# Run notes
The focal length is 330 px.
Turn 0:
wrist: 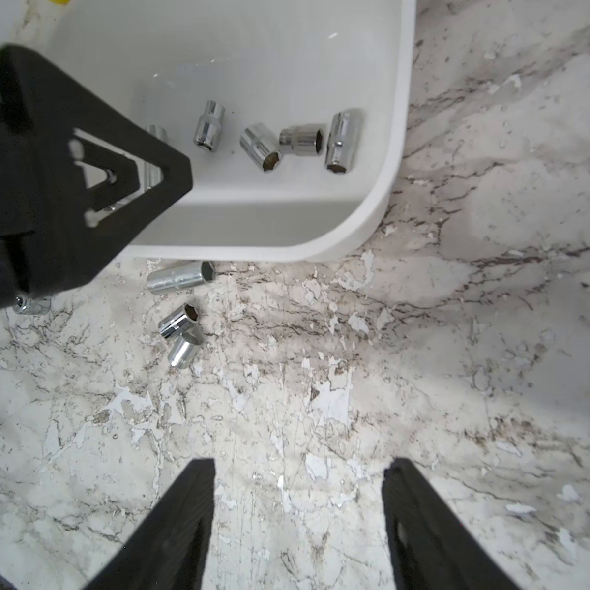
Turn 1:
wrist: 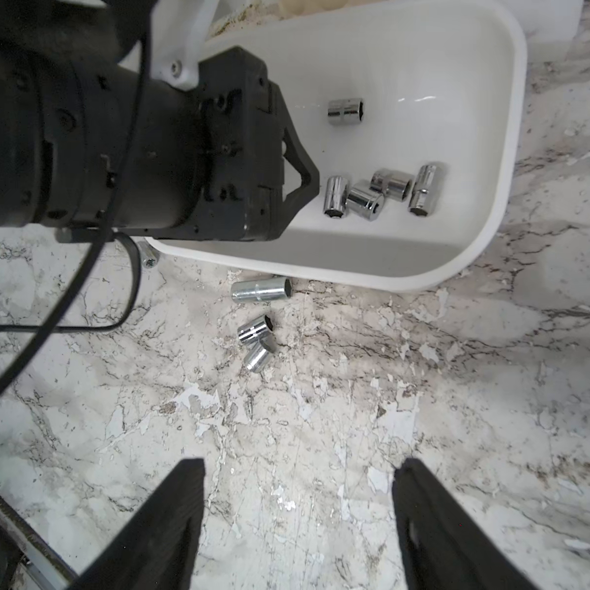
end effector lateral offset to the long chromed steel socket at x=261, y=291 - 24 millimeters to the left.
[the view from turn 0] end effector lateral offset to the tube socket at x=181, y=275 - 76 millimeters to the left.
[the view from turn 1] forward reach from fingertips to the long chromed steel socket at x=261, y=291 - 172 millimeters.
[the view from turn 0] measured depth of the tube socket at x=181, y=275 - 228 millimeters.
